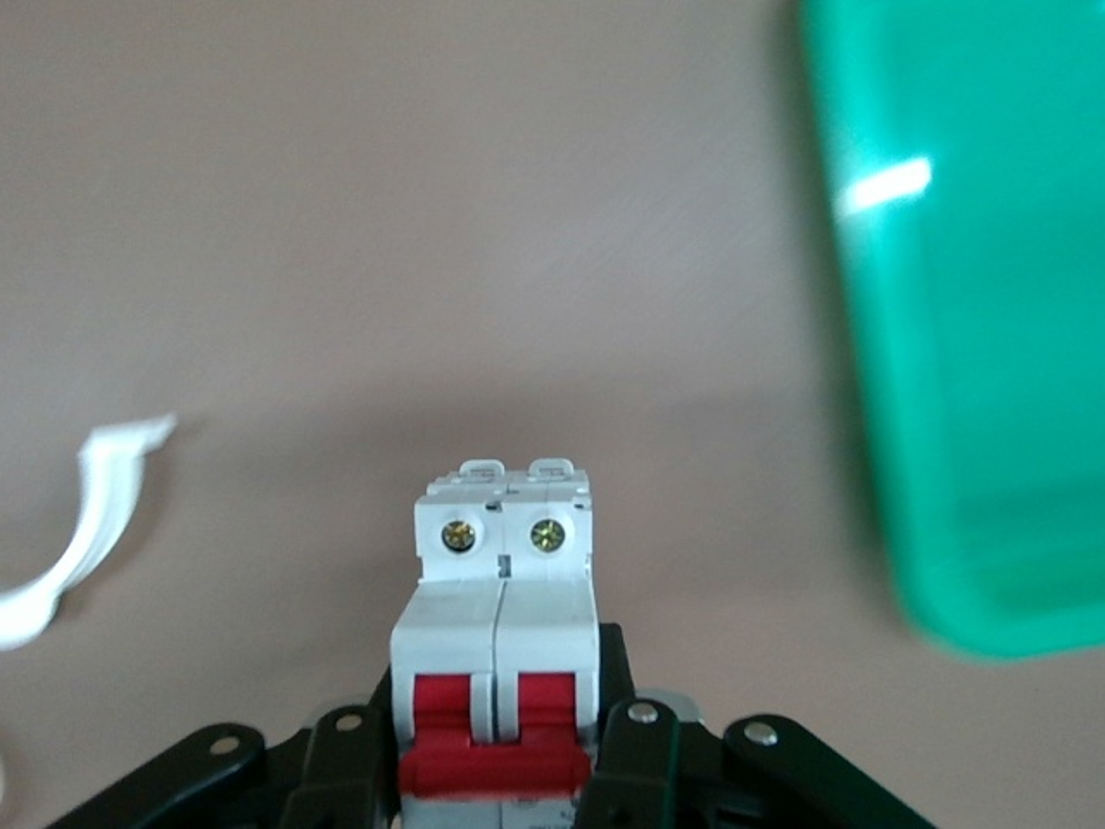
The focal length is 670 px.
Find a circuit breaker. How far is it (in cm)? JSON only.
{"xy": [503, 648], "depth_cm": 11.3}
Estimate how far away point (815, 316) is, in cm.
24.6
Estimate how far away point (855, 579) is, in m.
0.259
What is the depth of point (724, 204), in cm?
24.2
